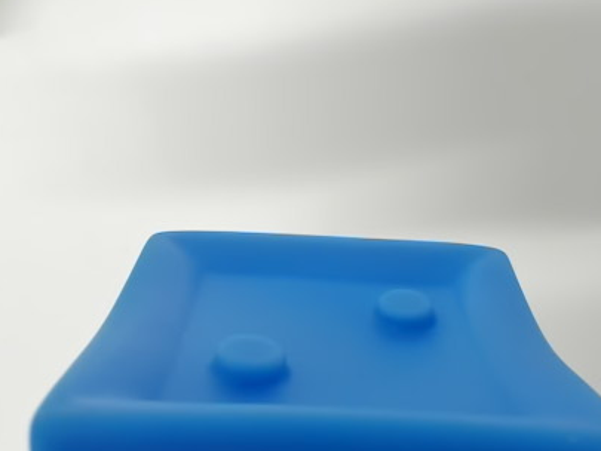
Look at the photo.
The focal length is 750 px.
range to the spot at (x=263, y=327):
8.9 cm
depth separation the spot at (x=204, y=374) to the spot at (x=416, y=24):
15.3 cm
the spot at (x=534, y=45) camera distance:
23.1 cm
